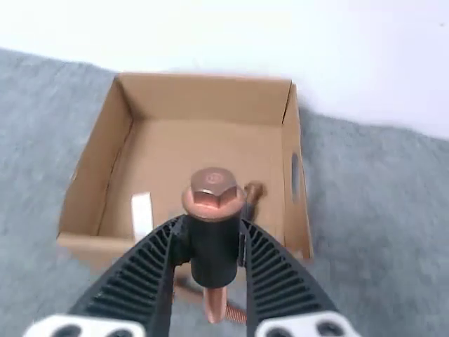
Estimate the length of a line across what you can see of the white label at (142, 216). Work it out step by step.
Real span ≈ 2.0 cm
Edge pixels: (132, 218), (152, 216)
Apparent span = √((152 − 132)² + (218 − 216)²) = 20 px
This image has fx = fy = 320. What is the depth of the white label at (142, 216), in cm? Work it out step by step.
Depth = focal length × real span / apparent span = 320 × 2.0 / 20 = 32.0 cm
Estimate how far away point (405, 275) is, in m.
0.294
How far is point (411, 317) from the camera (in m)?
0.275
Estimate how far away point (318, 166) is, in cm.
35.8
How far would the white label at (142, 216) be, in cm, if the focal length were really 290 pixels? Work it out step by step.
Depth = focal length × real span / apparent span = 290 × 2.0 / 20 = 29.0 cm
